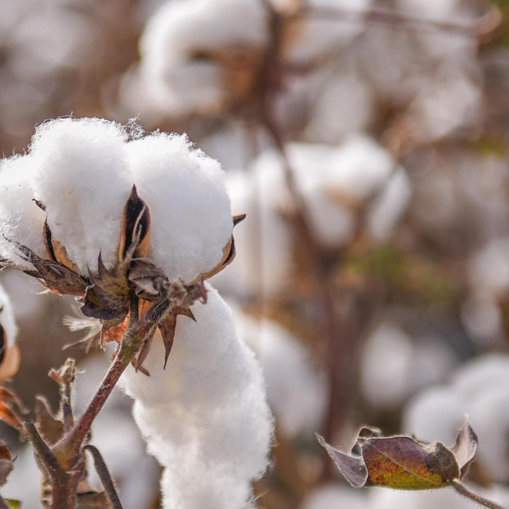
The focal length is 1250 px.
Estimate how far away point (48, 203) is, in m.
0.359
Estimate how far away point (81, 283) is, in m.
0.360
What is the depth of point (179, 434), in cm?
39.0
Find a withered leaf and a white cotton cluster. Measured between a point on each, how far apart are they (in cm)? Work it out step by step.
Withered leaf: pixel (405, 460), depth ~ 36.2 cm
White cotton cluster: pixel (102, 194), depth ~ 34.9 cm
Offset across the image ~ 11.6 cm
Depth offset = 36.2 - 34.9 = 1.3 cm
Distance = sqrt(offset across the image**2 + depth offset**2) = sqrt(11.6**2 + 1.3**2) = 11.7 cm
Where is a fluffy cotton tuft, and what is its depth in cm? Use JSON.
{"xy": [496, 403], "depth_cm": 52.9}
